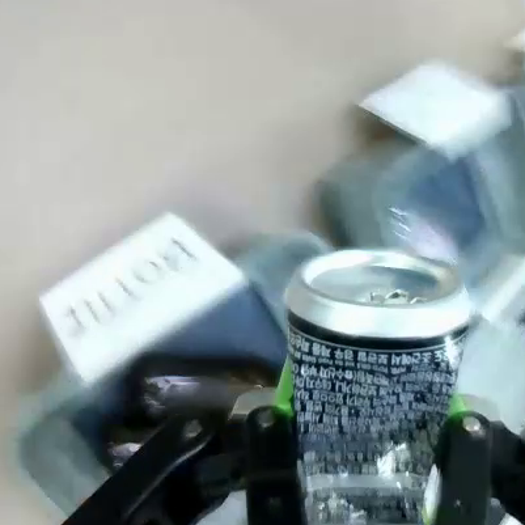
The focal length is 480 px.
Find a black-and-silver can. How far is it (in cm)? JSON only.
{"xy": [380, 318], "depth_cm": 10.7}
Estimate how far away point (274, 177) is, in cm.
44.7
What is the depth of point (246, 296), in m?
0.43
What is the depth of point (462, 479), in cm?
8.9
